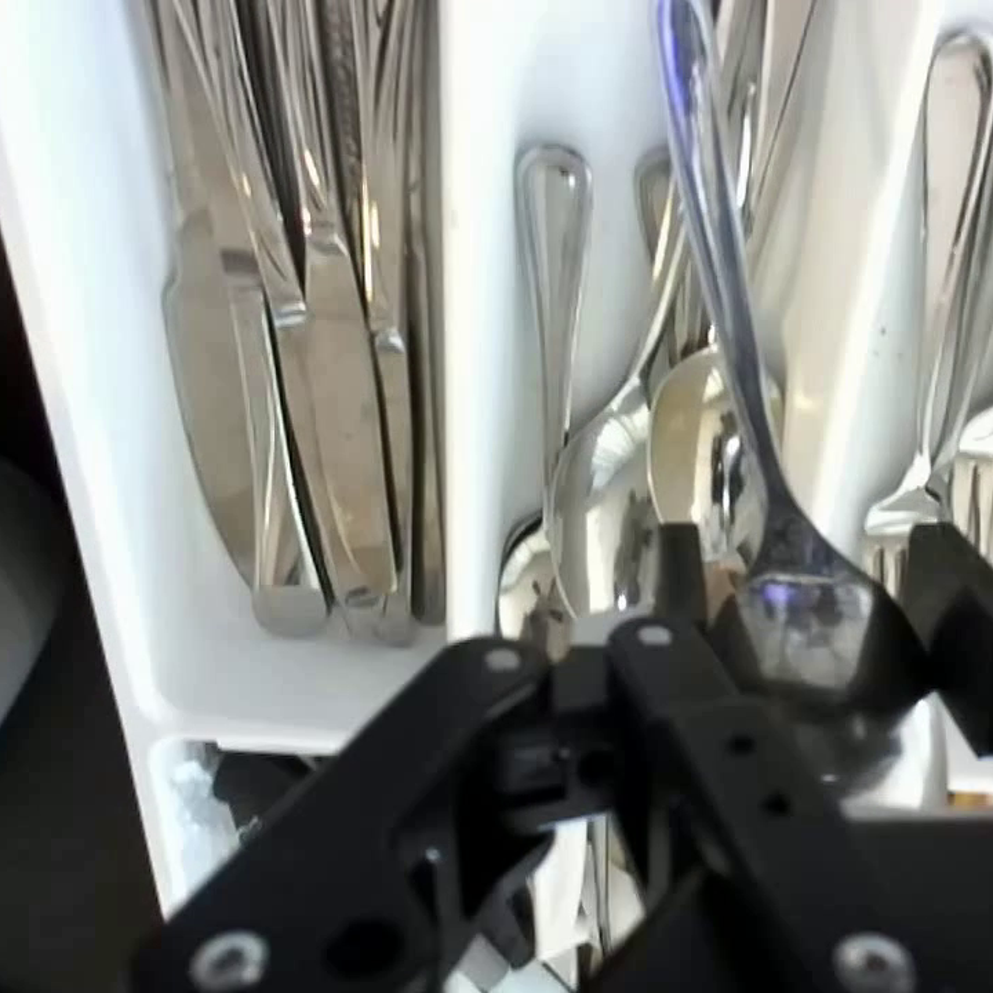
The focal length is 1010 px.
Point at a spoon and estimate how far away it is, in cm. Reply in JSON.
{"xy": [553, 197], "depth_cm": 25.2}
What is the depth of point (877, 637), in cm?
16.4
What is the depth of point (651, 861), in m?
0.111
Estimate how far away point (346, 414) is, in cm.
27.3
